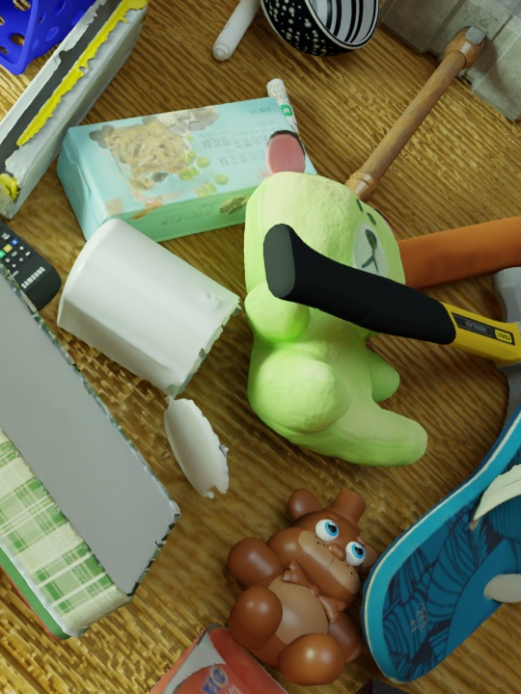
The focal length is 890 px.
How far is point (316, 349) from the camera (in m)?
0.52
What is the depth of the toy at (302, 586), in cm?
51.7
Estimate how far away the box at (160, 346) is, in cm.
54.3
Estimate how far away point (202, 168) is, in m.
0.60
